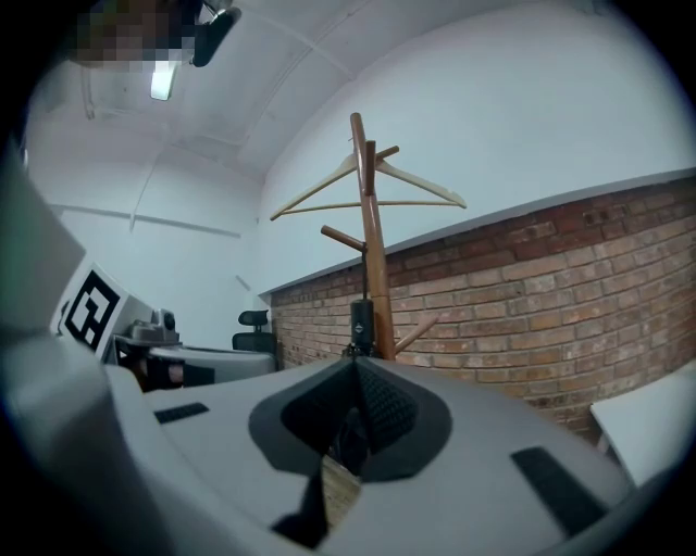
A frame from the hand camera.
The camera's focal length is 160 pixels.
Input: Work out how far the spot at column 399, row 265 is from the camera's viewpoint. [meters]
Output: About 0.709 metres.
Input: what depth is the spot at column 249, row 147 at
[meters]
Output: About 1.542 metres.
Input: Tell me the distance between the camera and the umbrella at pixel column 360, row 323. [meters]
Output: About 0.213 metres.
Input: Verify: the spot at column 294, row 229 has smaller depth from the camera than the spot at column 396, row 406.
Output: No.
